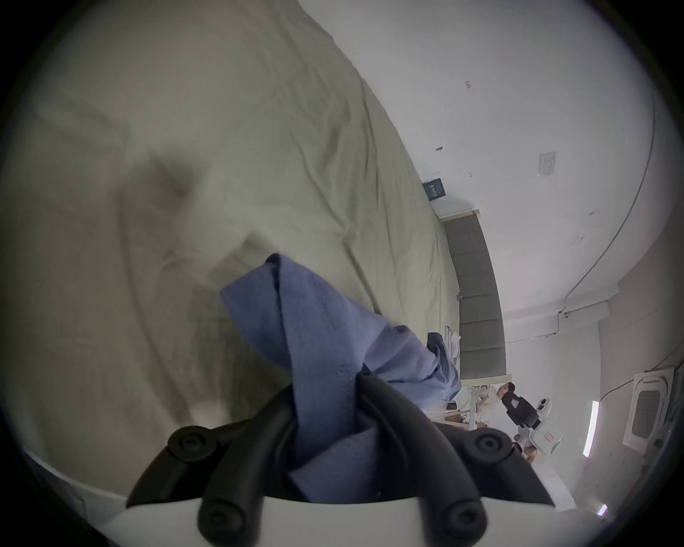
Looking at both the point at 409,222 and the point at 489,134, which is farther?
the point at 489,134

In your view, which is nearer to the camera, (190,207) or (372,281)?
(190,207)

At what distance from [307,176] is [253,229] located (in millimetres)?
84

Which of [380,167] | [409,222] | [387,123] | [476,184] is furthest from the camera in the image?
[476,184]

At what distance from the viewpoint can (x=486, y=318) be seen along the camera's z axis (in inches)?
37.96

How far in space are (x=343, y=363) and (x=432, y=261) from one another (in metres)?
0.670

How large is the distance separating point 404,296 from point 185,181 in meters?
0.337

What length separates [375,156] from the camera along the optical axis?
0.353 metres

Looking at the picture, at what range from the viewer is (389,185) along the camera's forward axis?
0.387 meters

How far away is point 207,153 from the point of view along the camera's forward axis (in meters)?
0.090

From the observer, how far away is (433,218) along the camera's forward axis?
1.006 metres

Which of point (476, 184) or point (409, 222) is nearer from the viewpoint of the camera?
point (409, 222)

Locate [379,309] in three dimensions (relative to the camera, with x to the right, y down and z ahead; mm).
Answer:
(46, 43, 246)

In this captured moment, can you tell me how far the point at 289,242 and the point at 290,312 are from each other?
7.0 centimetres

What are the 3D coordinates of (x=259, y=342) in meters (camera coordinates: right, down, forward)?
(-0.041, 0.034, 0.091)

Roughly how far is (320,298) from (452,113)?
121.5cm

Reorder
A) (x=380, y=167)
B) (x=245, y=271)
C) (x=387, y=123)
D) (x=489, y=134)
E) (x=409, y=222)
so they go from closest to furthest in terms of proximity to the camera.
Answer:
(x=245, y=271) < (x=380, y=167) < (x=409, y=222) < (x=387, y=123) < (x=489, y=134)

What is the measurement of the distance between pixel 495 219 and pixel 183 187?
1951 millimetres

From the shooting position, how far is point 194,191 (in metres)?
0.085

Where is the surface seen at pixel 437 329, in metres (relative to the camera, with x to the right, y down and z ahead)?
(0.313, 0.182, 0.606)

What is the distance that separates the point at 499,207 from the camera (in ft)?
4.082

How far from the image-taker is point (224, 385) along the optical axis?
83mm

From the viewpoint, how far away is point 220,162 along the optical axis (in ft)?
0.323
